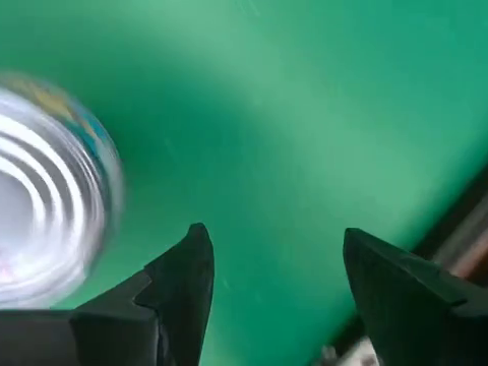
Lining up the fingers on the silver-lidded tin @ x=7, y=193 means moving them 3.3 in left and 0.7 in up.
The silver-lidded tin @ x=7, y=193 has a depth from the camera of 3.9 in.
